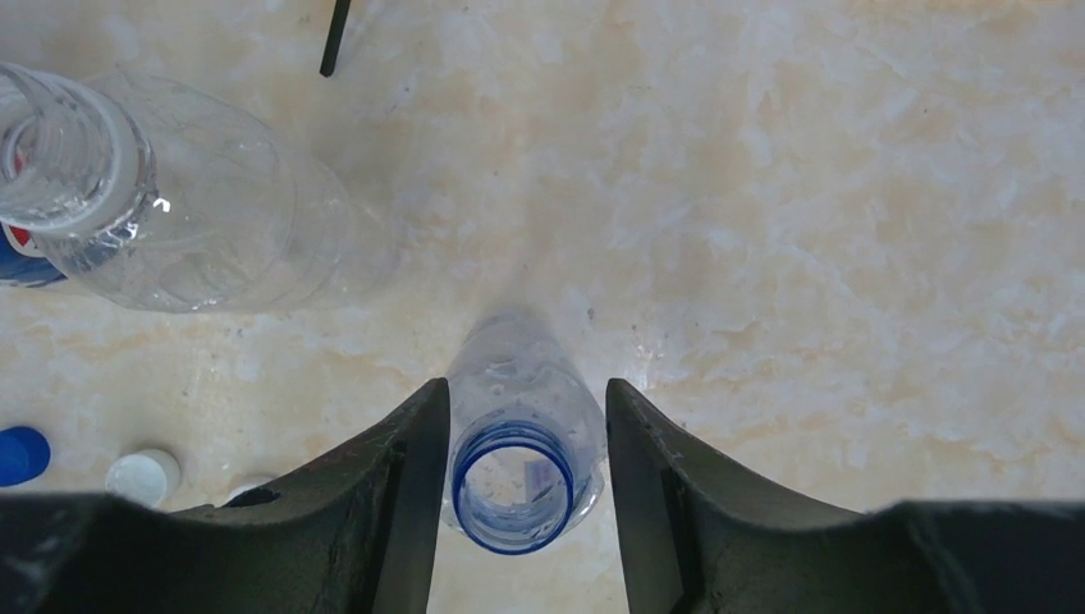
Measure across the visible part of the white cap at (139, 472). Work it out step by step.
Physical size ~ 3.3 cm
Opposite edges: (114, 463), (176, 487)
Apparent size = sqrt((176 - 114)**2 + (487 - 463)**2) = 66 px
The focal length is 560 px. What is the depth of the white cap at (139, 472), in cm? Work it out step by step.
Depth = focal length * physical size / apparent size = 560 * 3.3 / 66 = 28.0 cm
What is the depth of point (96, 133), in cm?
10.7
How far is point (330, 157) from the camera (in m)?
0.301
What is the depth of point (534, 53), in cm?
30.4
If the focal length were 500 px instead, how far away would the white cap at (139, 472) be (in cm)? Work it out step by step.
Depth = focal length * physical size / apparent size = 500 * 3.3 / 66 = 25.0 cm
